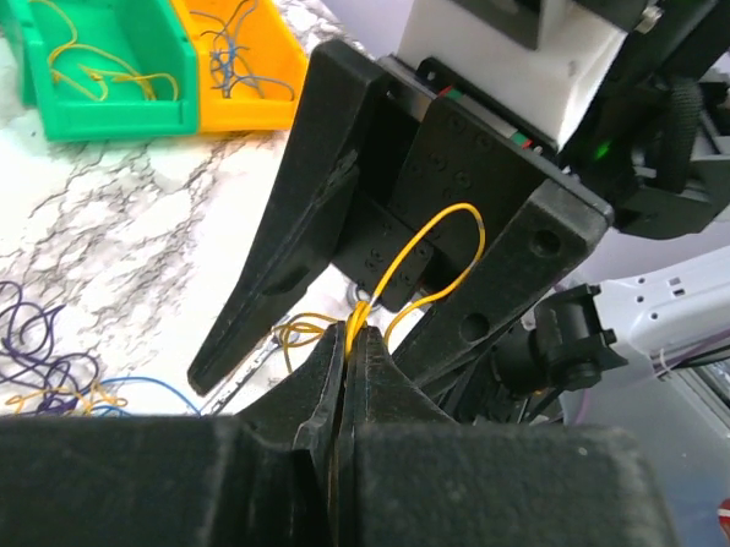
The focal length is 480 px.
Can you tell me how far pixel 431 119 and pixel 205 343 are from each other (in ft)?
0.340

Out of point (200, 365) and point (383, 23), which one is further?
point (383, 23)

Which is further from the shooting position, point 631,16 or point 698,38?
point 698,38

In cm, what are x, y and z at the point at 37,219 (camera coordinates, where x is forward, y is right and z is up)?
(35.4, -24.0, 3.9)

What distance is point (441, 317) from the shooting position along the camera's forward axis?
14.5cm

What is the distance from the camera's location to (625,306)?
41.6 cm

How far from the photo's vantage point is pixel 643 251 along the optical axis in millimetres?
686

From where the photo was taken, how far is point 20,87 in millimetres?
390

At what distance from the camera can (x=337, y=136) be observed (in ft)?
0.466

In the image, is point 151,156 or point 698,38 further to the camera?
point 151,156

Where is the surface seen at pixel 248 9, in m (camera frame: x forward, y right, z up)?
(0.519, -0.126, 0.286)

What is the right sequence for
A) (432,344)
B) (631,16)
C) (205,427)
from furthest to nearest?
(432,344)
(631,16)
(205,427)

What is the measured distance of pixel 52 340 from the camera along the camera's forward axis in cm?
32.2

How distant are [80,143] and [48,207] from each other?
6.8cm

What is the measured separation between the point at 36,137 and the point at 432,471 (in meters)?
0.455

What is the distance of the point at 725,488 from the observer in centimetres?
68.0

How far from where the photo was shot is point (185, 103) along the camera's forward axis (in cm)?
41.5

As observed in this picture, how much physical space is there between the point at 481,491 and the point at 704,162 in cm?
22.7

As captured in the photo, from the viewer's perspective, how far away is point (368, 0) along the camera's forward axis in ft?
2.271

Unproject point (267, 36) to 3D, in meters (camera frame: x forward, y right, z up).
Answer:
(0.509, -0.103, 0.251)

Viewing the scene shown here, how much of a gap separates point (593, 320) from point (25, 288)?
45.5cm

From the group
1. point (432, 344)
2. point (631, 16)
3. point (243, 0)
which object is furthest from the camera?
point (243, 0)

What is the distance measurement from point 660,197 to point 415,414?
0.181 m
